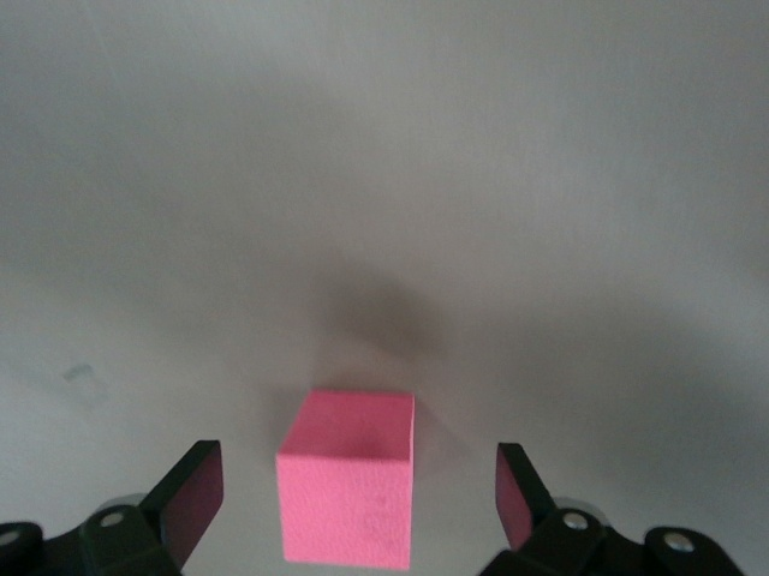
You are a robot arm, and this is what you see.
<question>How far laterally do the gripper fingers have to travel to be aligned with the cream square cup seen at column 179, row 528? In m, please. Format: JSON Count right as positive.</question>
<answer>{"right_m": null}</answer>
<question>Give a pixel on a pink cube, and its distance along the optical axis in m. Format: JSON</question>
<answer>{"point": [349, 478], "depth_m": 0.205}</answer>
